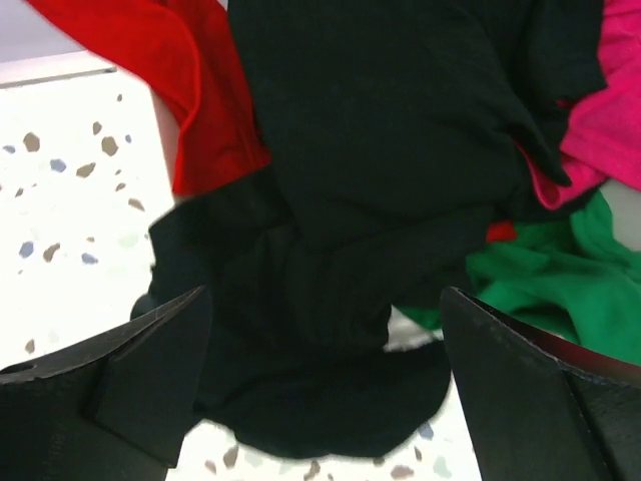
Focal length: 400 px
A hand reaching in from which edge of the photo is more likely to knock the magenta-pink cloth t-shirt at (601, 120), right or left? right
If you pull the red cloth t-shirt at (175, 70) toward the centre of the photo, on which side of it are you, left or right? right
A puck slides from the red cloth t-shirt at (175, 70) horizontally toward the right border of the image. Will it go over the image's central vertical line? yes
